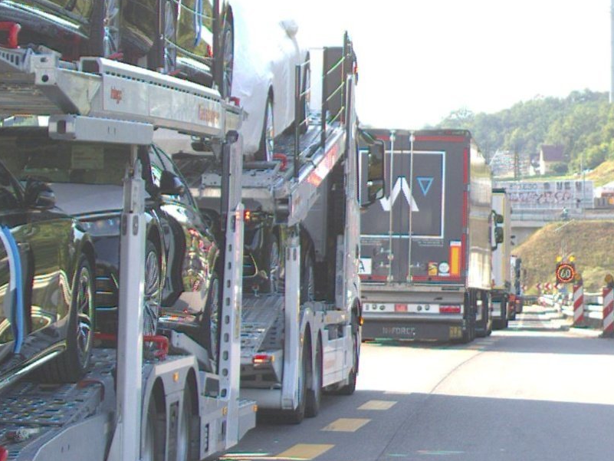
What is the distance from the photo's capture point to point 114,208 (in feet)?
49.3

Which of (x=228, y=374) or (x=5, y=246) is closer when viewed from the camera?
(x=5, y=246)

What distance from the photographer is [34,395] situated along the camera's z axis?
13504 millimetres

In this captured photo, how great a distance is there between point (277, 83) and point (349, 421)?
139 inches

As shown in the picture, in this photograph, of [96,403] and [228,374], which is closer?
[96,403]

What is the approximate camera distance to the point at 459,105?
49.1m

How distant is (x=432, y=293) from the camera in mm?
49396

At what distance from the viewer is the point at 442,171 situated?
49135 mm

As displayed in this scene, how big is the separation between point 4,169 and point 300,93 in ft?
20.3

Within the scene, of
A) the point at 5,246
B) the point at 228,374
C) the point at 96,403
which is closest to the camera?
the point at 5,246

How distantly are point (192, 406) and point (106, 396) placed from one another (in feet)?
5.18

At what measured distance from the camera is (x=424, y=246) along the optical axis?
49.1 m

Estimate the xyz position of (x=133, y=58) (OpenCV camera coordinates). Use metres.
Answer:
(-0.86, -0.84, 13.07)

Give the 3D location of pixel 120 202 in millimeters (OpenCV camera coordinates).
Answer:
(-1073, -159, 15213)

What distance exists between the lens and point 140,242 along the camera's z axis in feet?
43.7

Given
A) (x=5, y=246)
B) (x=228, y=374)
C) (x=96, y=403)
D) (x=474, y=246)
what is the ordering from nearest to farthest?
1. (x=5, y=246)
2. (x=96, y=403)
3. (x=228, y=374)
4. (x=474, y=246)

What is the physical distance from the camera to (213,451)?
52.7 feet

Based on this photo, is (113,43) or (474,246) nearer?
(113,43)

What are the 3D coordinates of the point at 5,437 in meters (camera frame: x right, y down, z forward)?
(-1.39, 0.95, 12.22)

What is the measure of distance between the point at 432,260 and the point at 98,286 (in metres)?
35.5

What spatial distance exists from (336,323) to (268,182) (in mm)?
2696

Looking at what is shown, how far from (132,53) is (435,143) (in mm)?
35056

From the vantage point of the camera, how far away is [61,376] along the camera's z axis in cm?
1352
